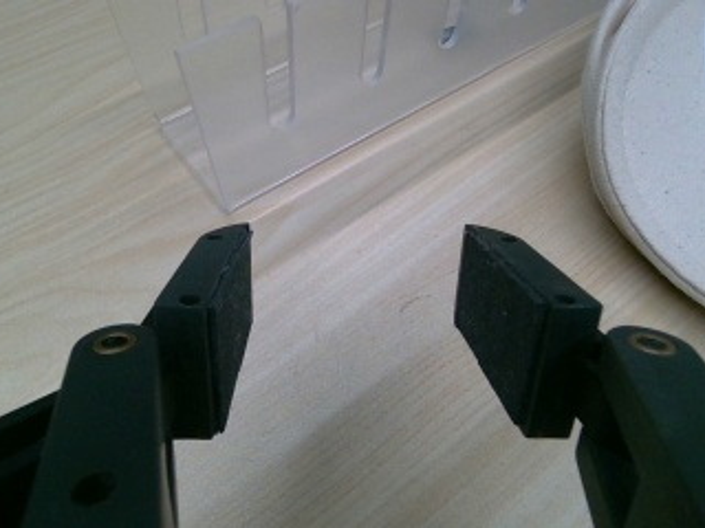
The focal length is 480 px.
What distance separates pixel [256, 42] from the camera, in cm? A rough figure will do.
13 centimeters.

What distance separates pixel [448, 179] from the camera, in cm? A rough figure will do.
19 centimeters.

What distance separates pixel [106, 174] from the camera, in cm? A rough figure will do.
19 centimeters.

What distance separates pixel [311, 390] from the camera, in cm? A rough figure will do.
14 centimeters.

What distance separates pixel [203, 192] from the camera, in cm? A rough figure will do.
19 centimeters.

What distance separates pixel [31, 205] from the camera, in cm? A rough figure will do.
18 centimeters.

